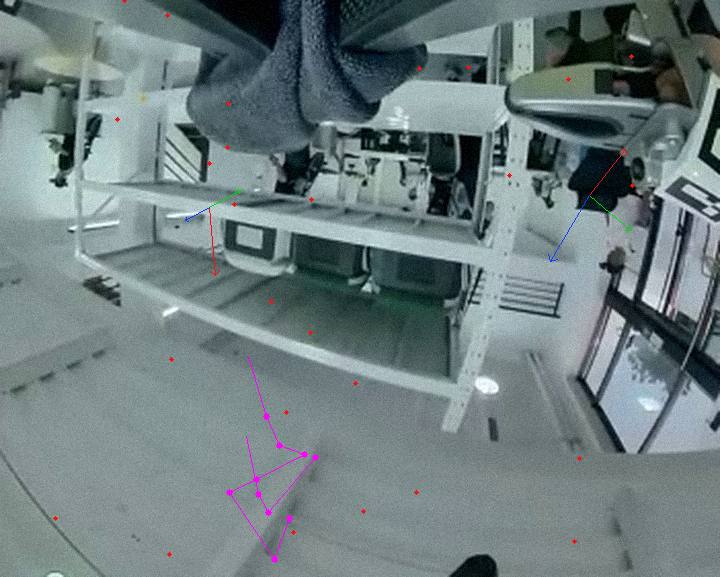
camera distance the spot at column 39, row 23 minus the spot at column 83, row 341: -1.33 metres.
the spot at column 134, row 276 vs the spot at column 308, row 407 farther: The spot at column 308, row 407.
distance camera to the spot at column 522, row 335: 7.17 metres.
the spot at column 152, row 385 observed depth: 2.04 metres.
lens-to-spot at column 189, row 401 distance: 2.03 metres.
